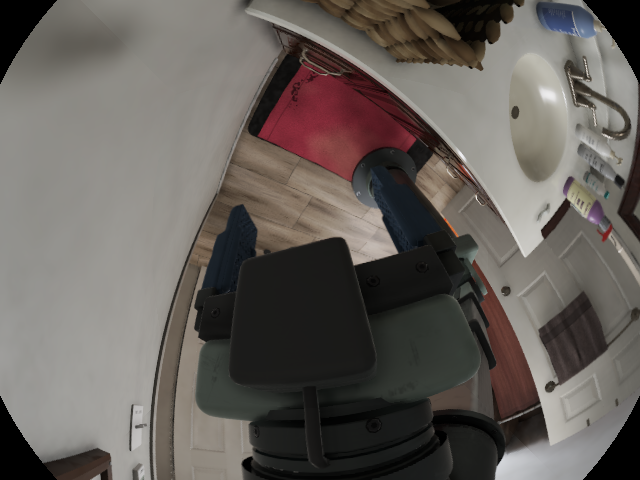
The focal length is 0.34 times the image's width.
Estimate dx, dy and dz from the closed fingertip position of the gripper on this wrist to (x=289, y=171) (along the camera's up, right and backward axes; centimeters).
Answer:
(40.9, -18.8, -116.3)

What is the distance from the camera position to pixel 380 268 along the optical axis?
0.235 feet

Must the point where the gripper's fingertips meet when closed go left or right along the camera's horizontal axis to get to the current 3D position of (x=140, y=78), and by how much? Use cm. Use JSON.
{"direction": "left", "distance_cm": 15.2}

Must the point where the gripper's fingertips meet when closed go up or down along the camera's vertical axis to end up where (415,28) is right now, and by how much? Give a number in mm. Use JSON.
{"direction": "up", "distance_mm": 172}

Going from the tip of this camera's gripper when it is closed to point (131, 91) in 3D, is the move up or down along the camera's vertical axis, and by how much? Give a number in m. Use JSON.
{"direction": "up", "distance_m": 0.100}

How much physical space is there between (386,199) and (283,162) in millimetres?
1271

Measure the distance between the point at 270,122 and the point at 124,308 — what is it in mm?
1140

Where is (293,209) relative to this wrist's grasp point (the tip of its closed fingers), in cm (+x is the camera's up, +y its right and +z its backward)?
(19.0, -18.3, -137.3)

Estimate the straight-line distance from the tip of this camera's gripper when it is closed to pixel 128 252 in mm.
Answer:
283

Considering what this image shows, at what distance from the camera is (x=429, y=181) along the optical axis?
1.46 m

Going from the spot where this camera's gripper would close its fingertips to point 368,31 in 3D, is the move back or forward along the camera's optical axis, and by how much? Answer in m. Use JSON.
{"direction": "forward", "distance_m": 0.035}

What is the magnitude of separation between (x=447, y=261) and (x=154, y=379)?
2.793 feet

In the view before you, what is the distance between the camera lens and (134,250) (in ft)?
0.81

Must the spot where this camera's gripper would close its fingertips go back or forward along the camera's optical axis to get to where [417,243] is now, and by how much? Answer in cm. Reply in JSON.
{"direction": "back", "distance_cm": 6.6}

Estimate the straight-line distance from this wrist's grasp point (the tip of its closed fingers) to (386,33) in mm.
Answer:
237

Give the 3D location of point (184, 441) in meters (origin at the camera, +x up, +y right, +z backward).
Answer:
(-1.323, -0.890, -0.749)

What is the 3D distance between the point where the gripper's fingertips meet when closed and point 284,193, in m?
1.32

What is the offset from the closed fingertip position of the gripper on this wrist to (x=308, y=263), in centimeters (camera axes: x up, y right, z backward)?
(-3.5, 0.5, 10.3)

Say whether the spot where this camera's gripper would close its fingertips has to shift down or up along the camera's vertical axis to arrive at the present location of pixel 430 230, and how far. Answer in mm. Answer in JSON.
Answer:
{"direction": "down", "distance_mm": 25}

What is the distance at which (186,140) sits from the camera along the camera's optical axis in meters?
0.32
